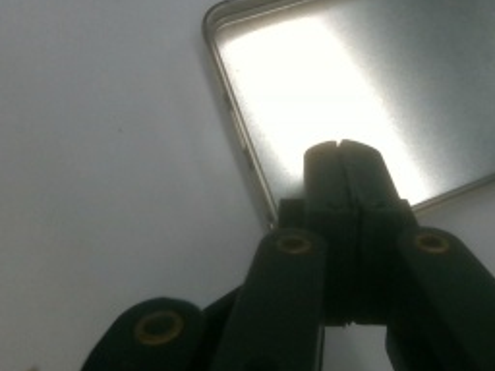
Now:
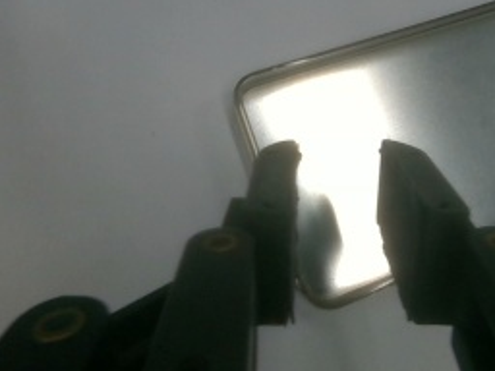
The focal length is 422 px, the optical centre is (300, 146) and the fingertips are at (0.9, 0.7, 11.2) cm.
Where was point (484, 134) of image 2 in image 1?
[488, 68]
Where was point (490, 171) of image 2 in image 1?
out of view
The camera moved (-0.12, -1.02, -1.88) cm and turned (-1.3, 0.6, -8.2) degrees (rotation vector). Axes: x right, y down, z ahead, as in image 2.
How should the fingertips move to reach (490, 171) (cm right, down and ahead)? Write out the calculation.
In image 1: out of view, so can't triangulate
Depth ≈ 15.2 cm
Right of the camera = (x − centre x) × depth ÷ focal length = (490 − 300) × 15.2 ÷ 422 = 6.8 cm
Down from the camera = (y − centre y) × depth ÷ focal length = (171 − 146) × 15.2 ÷ 422 = 0.9 cm
Offset = (right, down, depth) − fingertips = (6.8, 0.9, 15.2) − (0.9, 0.7, 11.2) = (5.9, 0.2, 4.0) cm
Between the fingers? no
